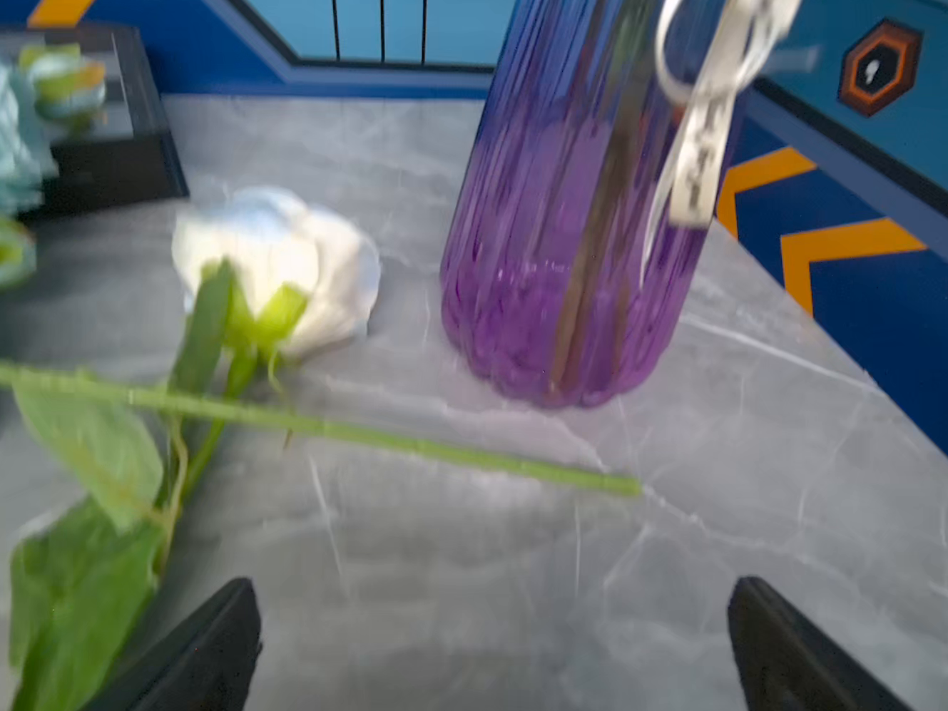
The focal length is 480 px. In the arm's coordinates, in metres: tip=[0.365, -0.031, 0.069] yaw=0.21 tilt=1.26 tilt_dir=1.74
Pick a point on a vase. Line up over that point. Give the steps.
Vase: at (558, 321)
Spot straight below the gripper: (463, 683)
Error right in the picture: about 0.025 m
Error up in the picture: about 0.095 m
Picture right, in the arm's axes = (cos(yaw), sin(yaw)) = (cos(0.21), sin(0.21)) = (0.978, 0.208)
Picture up, in the arm's axes = (-sin(yaw), cos(yaw)) = (-0.208, 0.978)
Move = error right * picture right + error up * picture up = 0.025 * (0.978, 0.208) + 0.095 * (-0.208, 0.978) = (0.005, 0.098) m
New position = tip + move = (0.365, -0.031) + (0.005, 0.098) = (0.370, 0.067) m
Distance to move = sqrt(0.005^2 + 0.098^2) = 0.098 m
Lined up before the move (within 0.02 m)? 0.098 >= 0.02, so no
